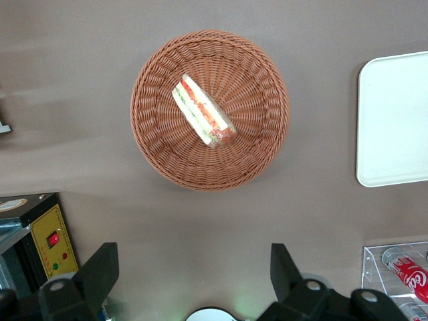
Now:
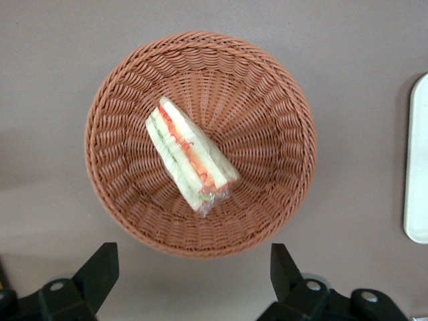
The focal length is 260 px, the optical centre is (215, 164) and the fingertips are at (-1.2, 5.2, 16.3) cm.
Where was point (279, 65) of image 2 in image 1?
[264, 53]
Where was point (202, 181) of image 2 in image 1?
[211, 126]
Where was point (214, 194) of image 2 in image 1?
[219, 136]
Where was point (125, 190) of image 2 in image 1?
[155, 141]
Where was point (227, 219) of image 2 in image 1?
[227, 166]
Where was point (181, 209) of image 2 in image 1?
[194, 158]
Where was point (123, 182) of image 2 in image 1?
[154, 135]
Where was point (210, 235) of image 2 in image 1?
[214, 175]
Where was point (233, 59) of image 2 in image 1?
[233, 48]
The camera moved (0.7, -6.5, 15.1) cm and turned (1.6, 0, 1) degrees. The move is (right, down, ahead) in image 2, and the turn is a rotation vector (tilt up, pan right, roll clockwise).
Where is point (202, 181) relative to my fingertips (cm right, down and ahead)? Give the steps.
In image 1: (211, 126)
Lens distortion: small
Corrected for the turn = (211, 126) rotated by (-1.6, 0, -1) degrees = (210, 133)
Shift in y = 133 - 181 = -48 px
Pixels from centre = 133 - 164 = -31 px
Depth = (focal length * move down - pixels from centre * move ahead) / shift = (260 * (-6.5) - (-31) * 15.1) / (-48) = (-1690 - (-468.1)) / (-48) = -1221.9 / (-48) = 25.5 cm
Right of the camera = (x - centre x) * depth / focal length = (202 - 215) * 25.5 / 260 = -1.3 cm
Down from the camera = (y - centre y) * depth / focal length = (181 - 164) * 25.5 / 260 = 1.7 cm
Offset = (right, down, depth) - fingertips = (-1.3, 1.7, 25.5) - (-1.2, 5.2, 16.3) = (-0.1, -3.5, 9.2) cm
Between the fingers? no
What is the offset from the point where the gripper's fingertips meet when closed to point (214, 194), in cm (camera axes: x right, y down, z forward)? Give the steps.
In image 1: (219, 136)
Lens distortion: small
Corrected for the turn = (219, 136) rotated by (-1.6, 0, -1) degrees = (219, 143)
Shift in y = 143 - 194 = -51 px
Pixels from centre = 143 - 164 = -21 px
Depth = (focal length * move down - pixels from centre * move ahead) / shift = (260 * (-6.5) - (-21) * 15.1) / (-51) = (-1690 - (-317.1)) / (-51) = -1372.9 / (-51) = 26.9 cm
Right of the camera = (x - centre x) * depth / focal length = (214 - 215) * 26.9 / 260 = -0.1 cm
Down from the camera = (y - centre y) * depth / focal length = (194 - 164) * 26.9 / 260 = 3.1 cm
Offset = (right, down, depth) - fingertips = (-0.1, 3.1, 26.9) - (-1.2, 5.2, 16.3) = (1.1, -2.1, 10.6) cm
Between the fingers? no
